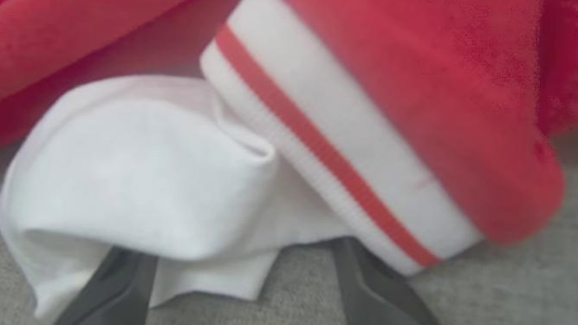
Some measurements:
**Question:** Report the depth value at the white sleeve at pixel (138, 167). Reply in plain English.
**Answer:** In camera coordinates, the white sleeve at pixel (138, 167) has a depth of 7.7 cm.

**Question:** I'd like the distance from the camera to the point at (237, 181). Reply in plain English.
**Answer:** The distance from the camera to the point at (237, 181) is 7.3 cm.

**Question:** Determine whether the point at (52, 134) is located at a distance greater than 20 cm from the camera. Answer yes or no.
**Answer:** No.

**Question:** Quick one: depth of the point at (569, 172)? Reply in plain English.
**Answer:** Along the camera's viewing axis, the point at (569, 172) is 7.9 cm out.

**Question:** Could you estimate how far the point at (312, 295) is from the camera? Reply in plain English.
**Answer:** The camera is separated from the point at (312, 295) by 8.4 cm.

**Question:** Along the viewing direction, how far away is the point at (147, 269)? Reply in plain English.
**Answer:** The distance from the camera to the point at (147, 269) is 8.4 cm.

**Question:** How far back from the lens is the point at (59, 164)? Reply in plain English.
**Answer:** The point at (59, 164) lies at roughly 8.1 cm from the camera.

